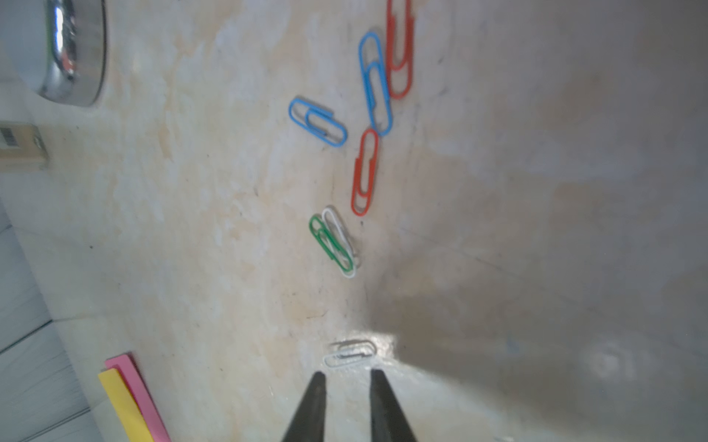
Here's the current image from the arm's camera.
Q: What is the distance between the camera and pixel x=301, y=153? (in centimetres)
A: Its depth is about 10.1 cm.
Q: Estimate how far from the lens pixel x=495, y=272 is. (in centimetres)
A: I'd say 7.4 cm.
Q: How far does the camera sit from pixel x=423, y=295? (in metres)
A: The camera is 0.087 m from pixel x=423, y=295.
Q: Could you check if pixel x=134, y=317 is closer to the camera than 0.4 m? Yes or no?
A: Yes
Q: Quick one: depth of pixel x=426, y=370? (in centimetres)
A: About 9.3 cm from the camera.
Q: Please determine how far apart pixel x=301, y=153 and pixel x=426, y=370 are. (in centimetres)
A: It comes to 9.2 cm.
